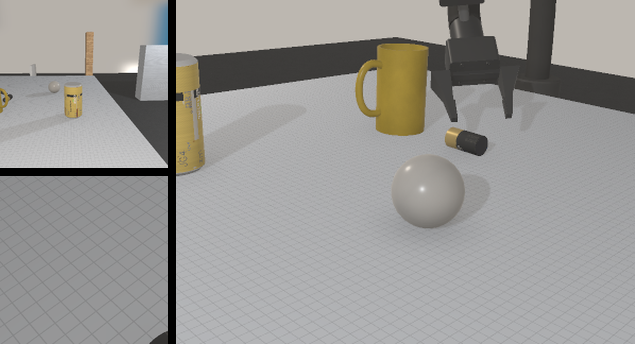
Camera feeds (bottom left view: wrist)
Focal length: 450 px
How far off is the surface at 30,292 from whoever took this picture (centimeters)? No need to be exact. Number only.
25
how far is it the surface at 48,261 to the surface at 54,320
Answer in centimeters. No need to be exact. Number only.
4
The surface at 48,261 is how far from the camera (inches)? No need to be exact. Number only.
10
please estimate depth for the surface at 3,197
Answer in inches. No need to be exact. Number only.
12
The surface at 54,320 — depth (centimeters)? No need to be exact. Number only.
23
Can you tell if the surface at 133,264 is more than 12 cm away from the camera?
yes
